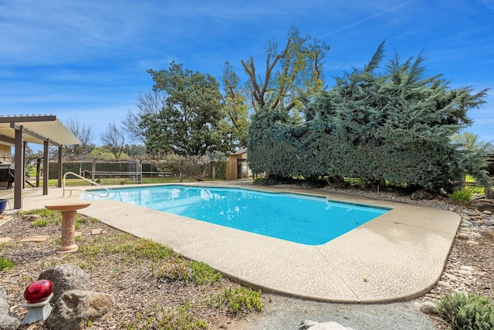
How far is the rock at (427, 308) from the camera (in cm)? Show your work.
Opposite edges: (418, 307), (436, 307)
True size: about 16.7 cm
Size in pixels = 436 - 418 = 18 px
Focal length: about 250 px
Distance from the camera = focal length * true size / size in pixels = 250 * 16.7 / 18 = 231.9 cm
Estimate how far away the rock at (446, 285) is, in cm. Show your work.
Opposite edges: (437, 282), (452, 288)
True size: about 18.4 cm
Size in pixels = sqrt((452 - 437)^2 + (288 - 282)^2) = 16 px
Distance from the camera = focal length * true size / size in pixels = 250 * 18.4 / 16 = 287.5 cm
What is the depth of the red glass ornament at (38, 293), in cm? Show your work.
Opposite edges: (24, 298), (53, 284)
True size: about 27.3 cm
Size in pixels = sqrt((53 - 24)^2 + (298 - 284)^2) = 32 px
Distance from the camera = focal length * true size / size in pixels = 250 * 27.3 / 32 = 213.3 cm
